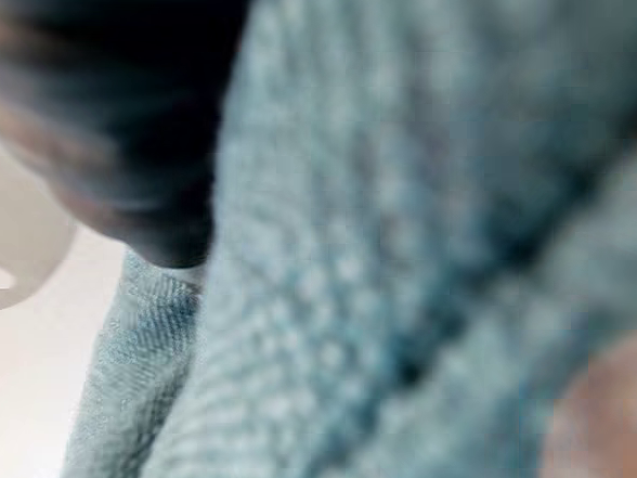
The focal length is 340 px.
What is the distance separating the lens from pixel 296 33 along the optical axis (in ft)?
0.14

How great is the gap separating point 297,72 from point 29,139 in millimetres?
44

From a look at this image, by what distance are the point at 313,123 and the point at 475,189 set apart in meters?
0.02

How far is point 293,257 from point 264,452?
2.7 centimetres

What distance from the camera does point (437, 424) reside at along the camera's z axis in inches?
1.50

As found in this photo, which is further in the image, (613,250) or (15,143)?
(15,143)

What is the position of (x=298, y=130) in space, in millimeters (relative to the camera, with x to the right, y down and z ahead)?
(-3, -14, 46)

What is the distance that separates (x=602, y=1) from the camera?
0.03 meters

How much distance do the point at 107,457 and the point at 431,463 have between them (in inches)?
3.06

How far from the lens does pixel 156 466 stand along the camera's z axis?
0.196ft

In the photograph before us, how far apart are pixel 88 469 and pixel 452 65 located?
105 mm

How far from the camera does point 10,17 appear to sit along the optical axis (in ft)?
0.12

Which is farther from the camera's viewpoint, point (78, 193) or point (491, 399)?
point (78, 193)

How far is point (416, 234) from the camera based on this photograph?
0.04m

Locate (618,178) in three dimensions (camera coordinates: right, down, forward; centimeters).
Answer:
(2.9, -0.6, 3.6)

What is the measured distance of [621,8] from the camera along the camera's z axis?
34 millimetres

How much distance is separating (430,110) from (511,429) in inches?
1.41

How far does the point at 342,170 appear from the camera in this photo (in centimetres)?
4.3

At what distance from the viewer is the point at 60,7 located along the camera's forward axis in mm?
37

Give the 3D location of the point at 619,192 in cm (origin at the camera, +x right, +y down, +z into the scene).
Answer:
(2.9, -0.4, 3.5)

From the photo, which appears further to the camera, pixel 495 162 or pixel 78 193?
pixel 78 193
